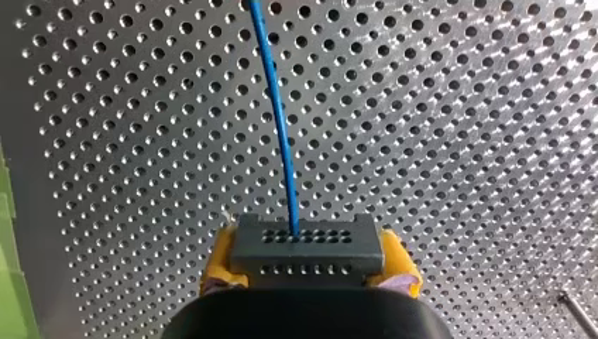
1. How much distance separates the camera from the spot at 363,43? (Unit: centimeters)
30.7
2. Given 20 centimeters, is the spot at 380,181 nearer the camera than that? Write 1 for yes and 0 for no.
0
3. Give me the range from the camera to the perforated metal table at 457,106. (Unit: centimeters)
33.7
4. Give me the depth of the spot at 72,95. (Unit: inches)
12.5
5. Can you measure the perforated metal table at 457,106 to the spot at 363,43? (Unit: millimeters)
93
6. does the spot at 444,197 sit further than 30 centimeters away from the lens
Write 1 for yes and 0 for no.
1
